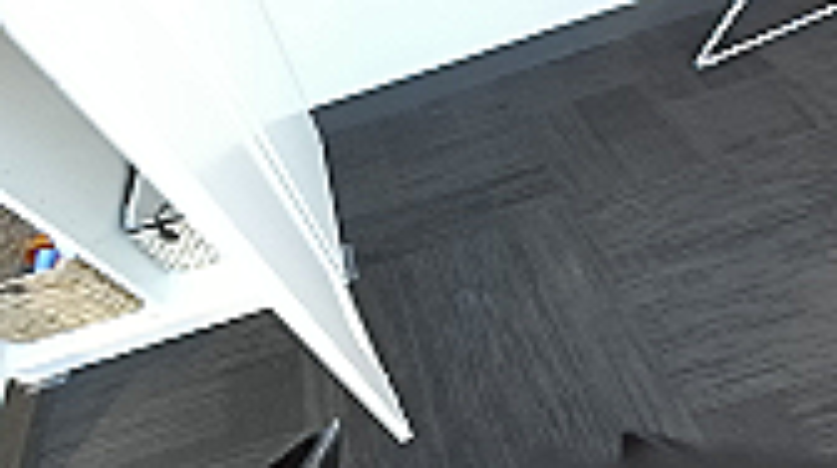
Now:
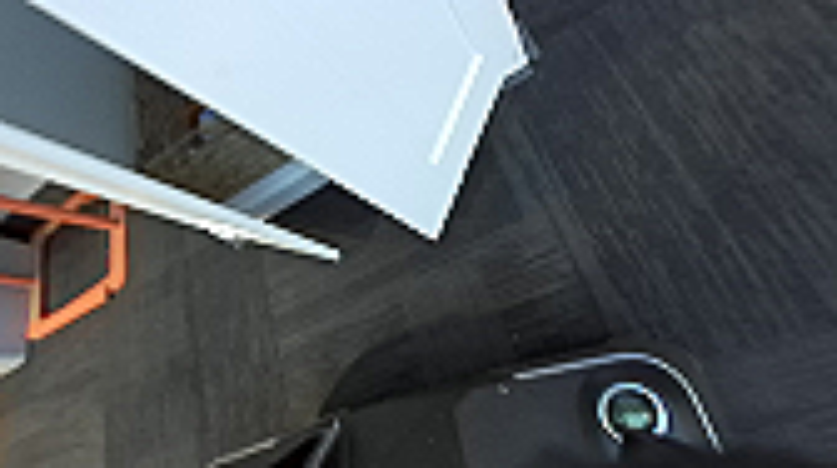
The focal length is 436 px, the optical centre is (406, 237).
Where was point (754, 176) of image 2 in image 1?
[489, 419]
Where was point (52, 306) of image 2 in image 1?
out of view
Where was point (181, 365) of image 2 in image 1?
out of view
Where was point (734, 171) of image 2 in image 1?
[476, 412]
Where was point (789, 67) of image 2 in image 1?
[524, 333]
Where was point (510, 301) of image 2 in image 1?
out of view
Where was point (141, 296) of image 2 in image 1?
out of view
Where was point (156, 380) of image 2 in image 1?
out of view
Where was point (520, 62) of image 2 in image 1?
[342, 277]
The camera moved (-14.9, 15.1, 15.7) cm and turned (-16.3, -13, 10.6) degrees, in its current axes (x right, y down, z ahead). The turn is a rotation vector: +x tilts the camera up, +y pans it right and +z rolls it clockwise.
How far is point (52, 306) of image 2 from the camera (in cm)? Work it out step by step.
Same point in image 1: out of view, so can't triangulate
Depth by eye ≈ 138.0 cm
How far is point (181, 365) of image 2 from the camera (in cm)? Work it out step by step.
Same point in image 1: out of view, so can't triangulate
Depth by eye ≈ 106.9 cm
